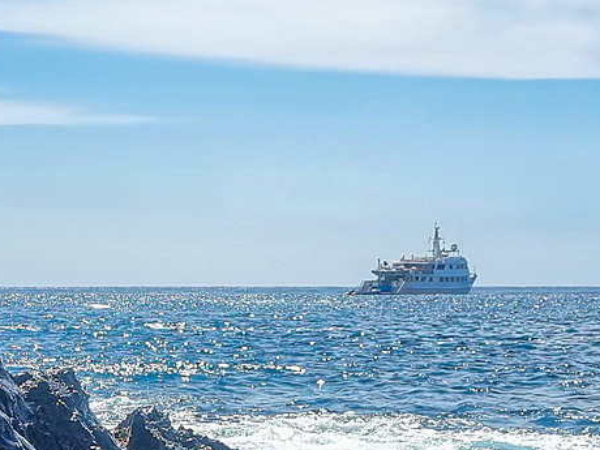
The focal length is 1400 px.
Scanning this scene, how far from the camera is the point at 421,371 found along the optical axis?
50.7 metres

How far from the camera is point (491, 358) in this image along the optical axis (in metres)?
57.6

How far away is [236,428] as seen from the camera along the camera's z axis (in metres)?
33.1

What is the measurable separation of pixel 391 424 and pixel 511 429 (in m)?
2.88

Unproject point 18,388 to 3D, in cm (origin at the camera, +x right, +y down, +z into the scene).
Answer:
(-469, 272, 2295)

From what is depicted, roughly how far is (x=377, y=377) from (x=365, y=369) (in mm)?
3375

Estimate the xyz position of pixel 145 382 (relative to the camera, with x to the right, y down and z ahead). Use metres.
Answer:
(-5.19, 5.28, 46.30)

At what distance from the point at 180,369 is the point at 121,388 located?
6702 millimetres

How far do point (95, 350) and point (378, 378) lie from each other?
23.2 m

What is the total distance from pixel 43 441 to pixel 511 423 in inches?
632

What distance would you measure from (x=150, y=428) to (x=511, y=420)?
13.4 metres

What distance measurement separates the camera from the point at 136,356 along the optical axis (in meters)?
60.8

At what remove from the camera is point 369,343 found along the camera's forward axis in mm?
68624

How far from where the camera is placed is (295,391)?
4276cm

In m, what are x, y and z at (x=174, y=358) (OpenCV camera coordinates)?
(-5.34, 5.62, 58.59)

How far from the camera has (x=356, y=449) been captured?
96.0 ft

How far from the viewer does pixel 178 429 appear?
27.5 meters

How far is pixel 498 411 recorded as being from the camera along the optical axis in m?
36.8
